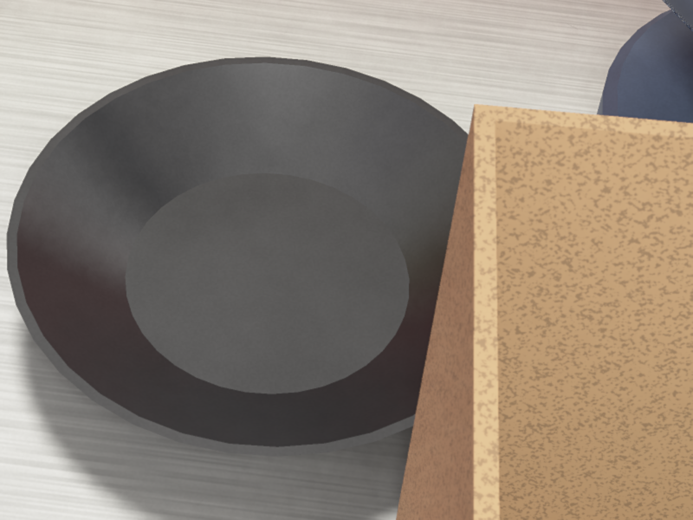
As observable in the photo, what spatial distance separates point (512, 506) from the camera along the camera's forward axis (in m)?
0.427

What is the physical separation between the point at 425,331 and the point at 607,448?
0.322 feet

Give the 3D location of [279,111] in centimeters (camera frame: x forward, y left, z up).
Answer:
(53.6, 2.2, 4.8)

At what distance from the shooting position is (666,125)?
0.323 metres

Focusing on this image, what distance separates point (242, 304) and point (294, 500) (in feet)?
0.222

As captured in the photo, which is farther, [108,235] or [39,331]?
[108,235]

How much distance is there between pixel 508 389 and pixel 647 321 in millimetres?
40

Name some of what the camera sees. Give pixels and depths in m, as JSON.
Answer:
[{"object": "plate", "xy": [242, 252], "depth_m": 0.510}]

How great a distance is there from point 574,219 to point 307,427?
0.140 m

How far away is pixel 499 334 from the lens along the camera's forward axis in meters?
0.372

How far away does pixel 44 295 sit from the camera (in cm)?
47.5

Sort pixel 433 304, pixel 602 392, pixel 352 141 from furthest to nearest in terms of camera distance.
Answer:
pixel 352 141 > pixel 433 304 > pixel 602 392

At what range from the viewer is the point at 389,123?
1.745ft

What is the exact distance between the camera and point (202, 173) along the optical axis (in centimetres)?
52.8

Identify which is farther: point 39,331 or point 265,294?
point 265,294

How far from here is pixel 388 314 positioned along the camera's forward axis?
1.638 feet

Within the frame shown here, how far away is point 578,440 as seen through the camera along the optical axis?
1.321 feet

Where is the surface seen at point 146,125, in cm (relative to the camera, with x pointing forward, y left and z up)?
(52.5, 6.4, 4.3)
